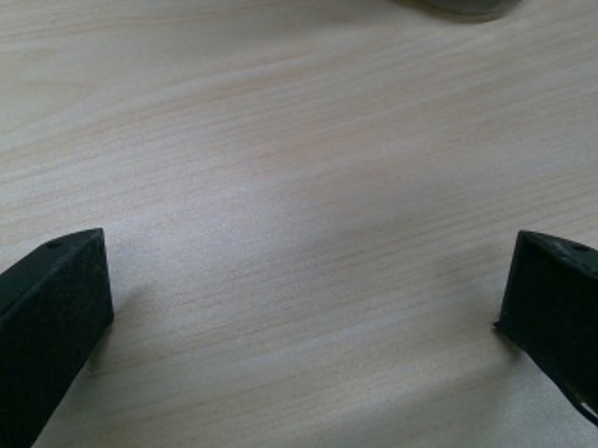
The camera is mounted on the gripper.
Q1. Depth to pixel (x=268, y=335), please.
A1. About 9.9 cm.

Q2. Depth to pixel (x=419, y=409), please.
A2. About 9.4 cm.

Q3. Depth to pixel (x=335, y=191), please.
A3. About 11.7 cm.

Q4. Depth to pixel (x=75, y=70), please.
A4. About 13.3 cm.

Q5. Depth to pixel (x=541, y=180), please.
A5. About 12.3 cm.

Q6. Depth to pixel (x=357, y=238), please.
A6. About 11.1 cm.

